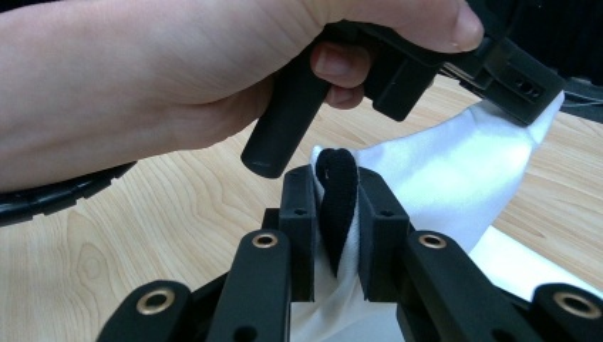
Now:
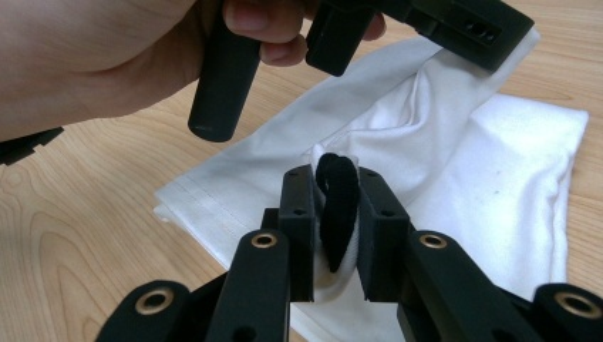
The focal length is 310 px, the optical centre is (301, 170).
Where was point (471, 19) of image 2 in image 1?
moved
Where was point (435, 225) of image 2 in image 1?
out of view
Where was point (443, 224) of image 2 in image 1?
out of view
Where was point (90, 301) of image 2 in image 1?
out of view
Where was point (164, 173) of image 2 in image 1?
hidden
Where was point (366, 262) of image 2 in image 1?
on the gripper
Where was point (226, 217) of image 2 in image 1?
out of view
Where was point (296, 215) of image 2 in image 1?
on the gripper
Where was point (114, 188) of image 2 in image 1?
hidden
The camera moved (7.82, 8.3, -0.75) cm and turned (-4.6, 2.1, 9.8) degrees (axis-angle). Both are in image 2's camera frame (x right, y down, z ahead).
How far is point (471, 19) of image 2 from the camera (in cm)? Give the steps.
Match in image 1: it moved, so can't triangulate
Depth by eye ~ 11.6 cm
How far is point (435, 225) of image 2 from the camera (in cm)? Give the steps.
Match in image 1: out of view, so can't triangulate
Depth by eye ~ 14.3 cm
